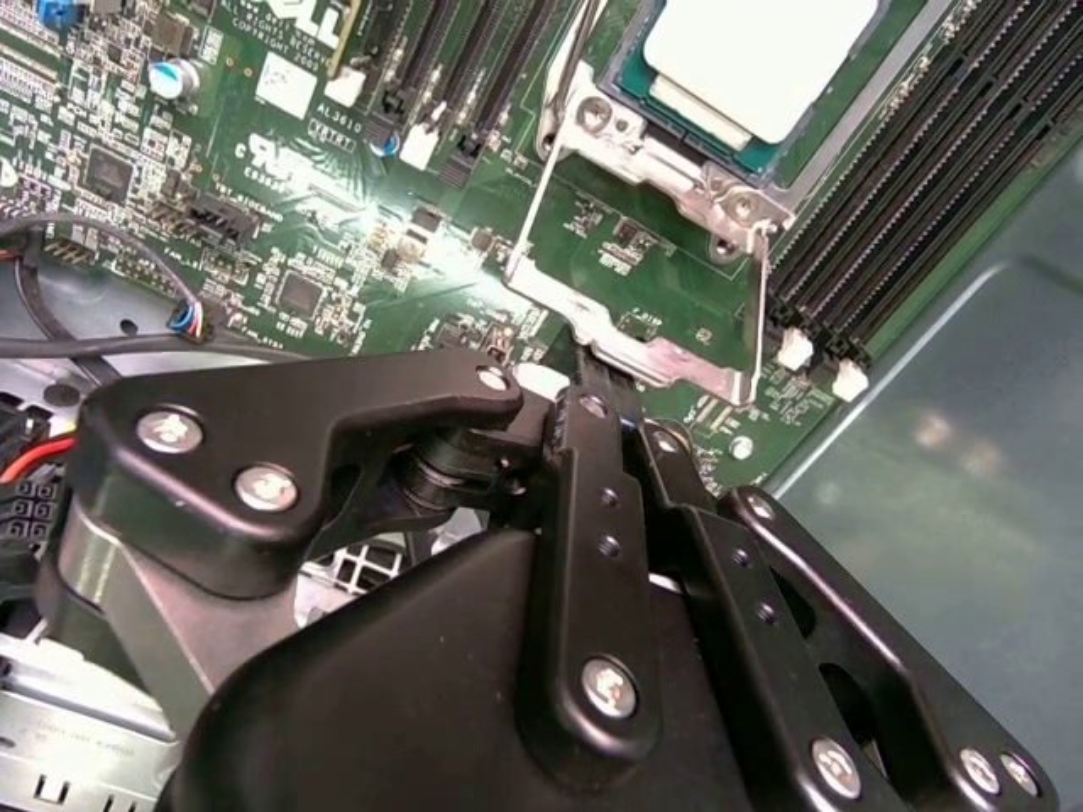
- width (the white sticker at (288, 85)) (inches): 0.5
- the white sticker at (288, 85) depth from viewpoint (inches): 6.7
